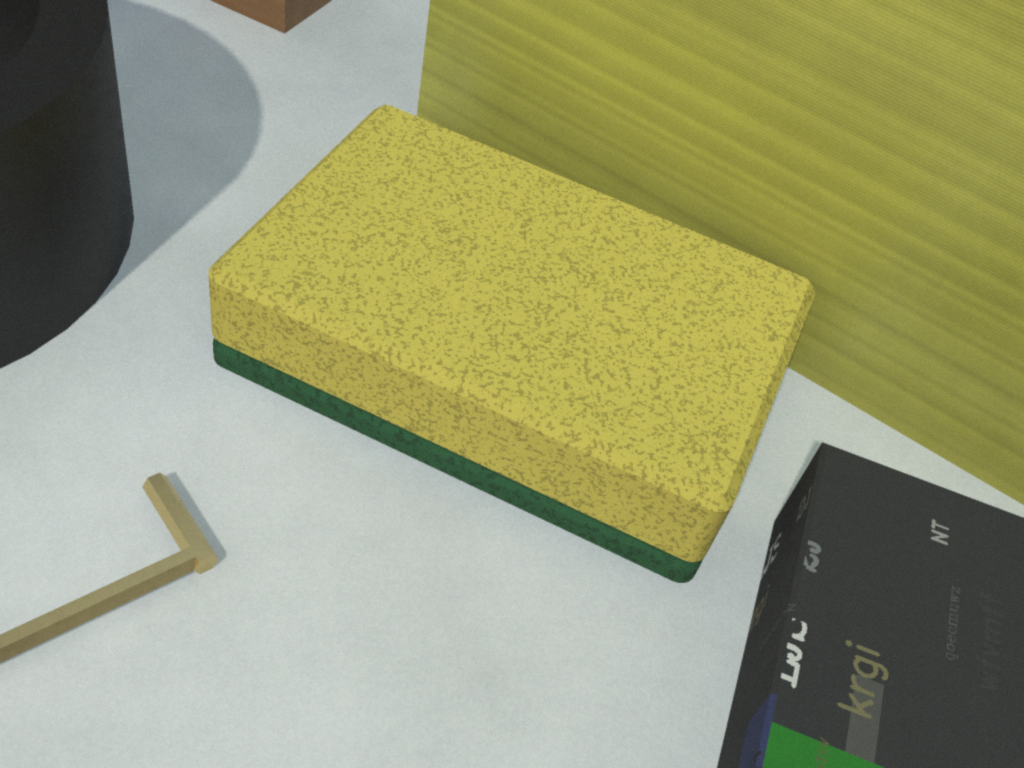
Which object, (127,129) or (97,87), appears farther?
(127,129)

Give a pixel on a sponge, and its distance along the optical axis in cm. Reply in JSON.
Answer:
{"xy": [515, 334], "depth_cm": 19.1}

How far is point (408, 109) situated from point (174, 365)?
0.329 ft

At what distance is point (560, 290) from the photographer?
0.658 ft

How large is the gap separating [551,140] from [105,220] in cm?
9.3

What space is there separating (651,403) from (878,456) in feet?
0.205

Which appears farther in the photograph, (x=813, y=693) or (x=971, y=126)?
(x=971, y=126)

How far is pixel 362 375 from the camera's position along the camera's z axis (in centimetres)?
19.0

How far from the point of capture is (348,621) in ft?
0.582

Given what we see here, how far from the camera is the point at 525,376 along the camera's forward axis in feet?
0.607

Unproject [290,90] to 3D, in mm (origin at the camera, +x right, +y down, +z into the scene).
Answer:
(-55, -73, 270)

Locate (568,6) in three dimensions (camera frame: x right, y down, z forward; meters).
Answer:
(0.011, -0.074, 0.214)

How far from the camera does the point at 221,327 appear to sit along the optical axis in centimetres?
19.8

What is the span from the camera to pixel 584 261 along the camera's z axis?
0.207 m

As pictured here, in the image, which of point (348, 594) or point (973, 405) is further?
point (973, 405)

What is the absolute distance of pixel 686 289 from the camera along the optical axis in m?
0.206

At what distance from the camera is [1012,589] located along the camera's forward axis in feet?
0.561

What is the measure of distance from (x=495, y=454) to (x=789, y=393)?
0.241ft
